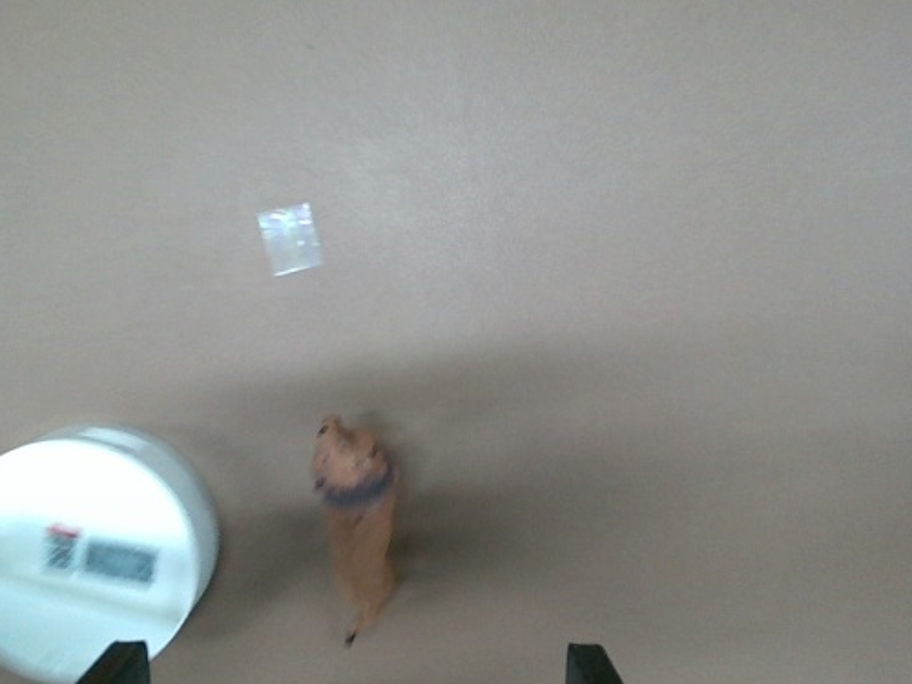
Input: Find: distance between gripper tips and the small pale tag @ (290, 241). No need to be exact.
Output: 22 centimetres
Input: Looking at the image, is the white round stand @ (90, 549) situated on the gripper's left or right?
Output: left
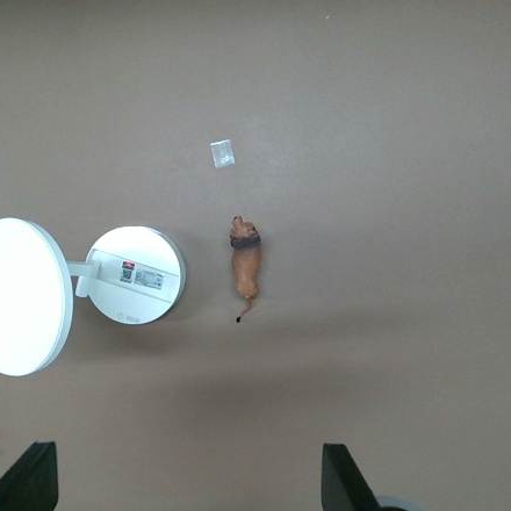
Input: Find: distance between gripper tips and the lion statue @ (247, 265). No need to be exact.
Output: 35 centimetres
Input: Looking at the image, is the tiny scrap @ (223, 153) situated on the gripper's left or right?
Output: right
